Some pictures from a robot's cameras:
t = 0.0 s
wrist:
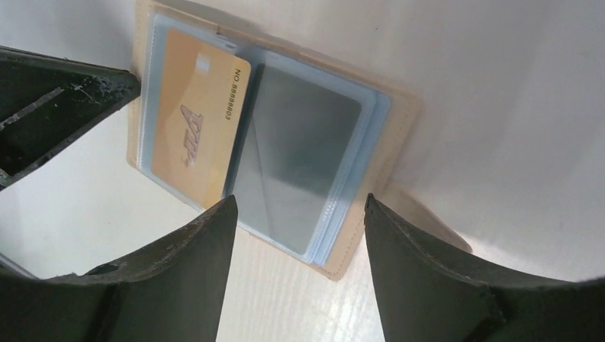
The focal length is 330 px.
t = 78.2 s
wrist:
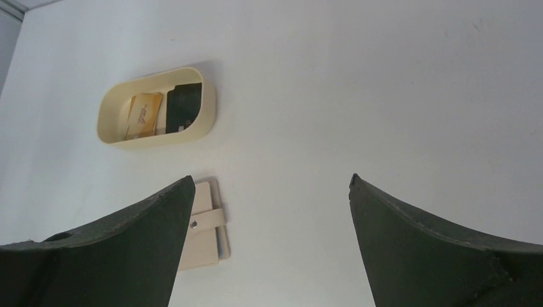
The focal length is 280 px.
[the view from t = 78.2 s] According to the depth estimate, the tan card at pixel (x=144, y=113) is 43.9cm from the camera.
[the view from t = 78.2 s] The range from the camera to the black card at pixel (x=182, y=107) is 41.9cm.
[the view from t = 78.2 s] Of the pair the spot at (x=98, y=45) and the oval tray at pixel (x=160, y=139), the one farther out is the spot at (x=98, y=45).
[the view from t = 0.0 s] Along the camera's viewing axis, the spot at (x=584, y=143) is 11.9cm out.
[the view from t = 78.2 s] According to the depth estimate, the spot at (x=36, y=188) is 49.0cm from the camera.
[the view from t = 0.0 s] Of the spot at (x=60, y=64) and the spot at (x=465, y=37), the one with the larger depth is the spot at (x=60, y=64).
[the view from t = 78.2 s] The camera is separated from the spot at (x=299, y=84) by 37.5cm.
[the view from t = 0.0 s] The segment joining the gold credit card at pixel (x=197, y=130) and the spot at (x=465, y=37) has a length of 13.2cm.
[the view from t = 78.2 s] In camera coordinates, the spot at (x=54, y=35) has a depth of 59.7cm.
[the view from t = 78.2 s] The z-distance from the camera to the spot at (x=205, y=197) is 37.3cm.
